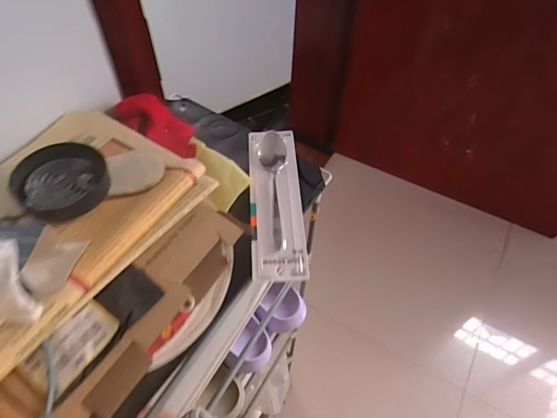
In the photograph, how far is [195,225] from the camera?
41.8 centimetres

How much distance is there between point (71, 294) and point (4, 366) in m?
0.070

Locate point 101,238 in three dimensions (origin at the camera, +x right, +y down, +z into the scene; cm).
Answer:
(-17.5, 2.9, 38.5)

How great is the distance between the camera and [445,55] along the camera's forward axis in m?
1.513

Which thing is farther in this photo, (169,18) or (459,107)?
(169,18)

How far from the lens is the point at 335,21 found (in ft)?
4.811

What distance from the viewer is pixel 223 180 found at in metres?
0.504

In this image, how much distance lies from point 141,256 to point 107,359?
98mm

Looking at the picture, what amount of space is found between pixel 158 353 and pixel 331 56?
1466 mm

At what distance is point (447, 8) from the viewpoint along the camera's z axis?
53.58 inches

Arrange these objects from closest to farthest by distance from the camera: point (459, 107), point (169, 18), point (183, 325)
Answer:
point (183, 325) → point (459, 107) → point (169, 18)

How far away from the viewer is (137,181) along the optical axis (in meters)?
0.432

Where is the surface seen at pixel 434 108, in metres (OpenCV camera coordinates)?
(0.723, -0.466, 1.809)

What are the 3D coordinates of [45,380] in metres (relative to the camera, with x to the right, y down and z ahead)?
(-0.196, 0.143, 0.327)

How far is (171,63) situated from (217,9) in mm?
463

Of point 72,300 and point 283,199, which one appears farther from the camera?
point 283,199

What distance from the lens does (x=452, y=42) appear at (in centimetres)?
143.2

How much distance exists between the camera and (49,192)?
1.336 feet

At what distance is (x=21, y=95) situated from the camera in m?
0.517

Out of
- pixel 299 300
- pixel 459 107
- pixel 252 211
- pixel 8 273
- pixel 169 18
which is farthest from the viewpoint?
pixel 169 18

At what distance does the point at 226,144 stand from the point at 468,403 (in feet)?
3.756

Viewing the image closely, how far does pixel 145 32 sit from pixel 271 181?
285 millimetres

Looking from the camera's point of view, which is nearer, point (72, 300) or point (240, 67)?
point (72, 300)
